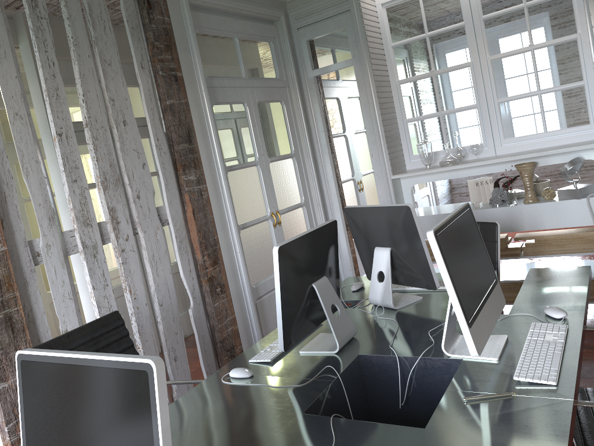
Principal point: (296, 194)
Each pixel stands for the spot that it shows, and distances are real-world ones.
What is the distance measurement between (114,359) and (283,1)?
148 inches

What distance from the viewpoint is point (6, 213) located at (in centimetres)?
221

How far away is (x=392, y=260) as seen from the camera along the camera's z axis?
2.45 m

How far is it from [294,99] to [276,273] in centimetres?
261

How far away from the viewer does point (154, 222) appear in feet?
9.50

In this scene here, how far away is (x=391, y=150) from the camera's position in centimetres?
414

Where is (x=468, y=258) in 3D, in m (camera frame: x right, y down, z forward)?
(0.60, 0.22, 1.79)

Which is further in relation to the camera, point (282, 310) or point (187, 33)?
point (187, 33)

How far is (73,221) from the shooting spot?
97.9 inches

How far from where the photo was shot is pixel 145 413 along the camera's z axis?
964 mm

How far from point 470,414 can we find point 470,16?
326 centimetres

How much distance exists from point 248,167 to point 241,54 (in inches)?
33.0

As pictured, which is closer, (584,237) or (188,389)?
(188,389)

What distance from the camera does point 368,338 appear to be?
2.12 m

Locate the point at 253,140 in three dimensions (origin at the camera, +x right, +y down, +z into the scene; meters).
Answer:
(-0.32, -0.39, 3.79)

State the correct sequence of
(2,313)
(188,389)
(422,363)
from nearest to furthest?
(422,363) < (2,313) < (188,389)

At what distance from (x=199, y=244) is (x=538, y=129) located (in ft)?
8.57

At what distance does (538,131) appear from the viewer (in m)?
3.82

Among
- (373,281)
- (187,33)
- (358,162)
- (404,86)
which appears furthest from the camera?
(358,162)

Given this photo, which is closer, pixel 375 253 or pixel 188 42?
pixel 375 253

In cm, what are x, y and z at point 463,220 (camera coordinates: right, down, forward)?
(60, 10, 187)

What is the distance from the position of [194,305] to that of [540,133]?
276 cm

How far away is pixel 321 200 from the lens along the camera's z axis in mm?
4358
